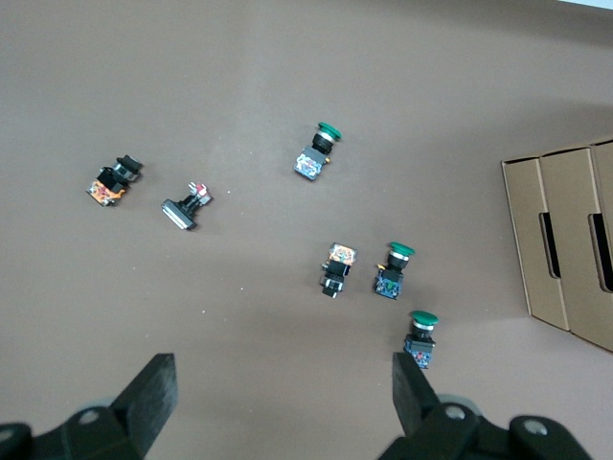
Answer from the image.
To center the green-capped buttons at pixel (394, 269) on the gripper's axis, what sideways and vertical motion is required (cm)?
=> right 13.8 cm, down 3.9 cm
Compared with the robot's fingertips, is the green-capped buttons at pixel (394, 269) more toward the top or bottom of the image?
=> top
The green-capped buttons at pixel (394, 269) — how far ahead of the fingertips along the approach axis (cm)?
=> 37.0 cm
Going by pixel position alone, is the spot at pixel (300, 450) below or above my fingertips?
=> below
